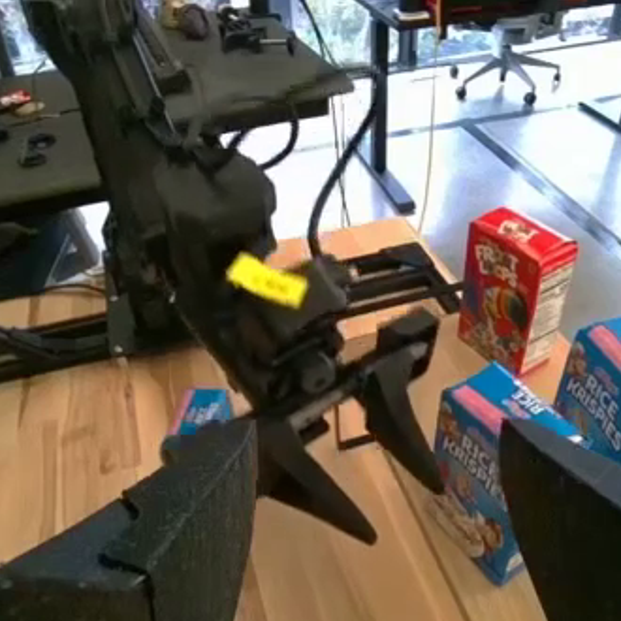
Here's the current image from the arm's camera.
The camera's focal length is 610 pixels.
Query: If the hand sits mid-frame, which side of it, right or left, has more room to spare because of the red box at (518, 253)?
Result: Left
Query: Swinging the camera right or left: which one points it more at the red box at (518, 253)?
Result: Right
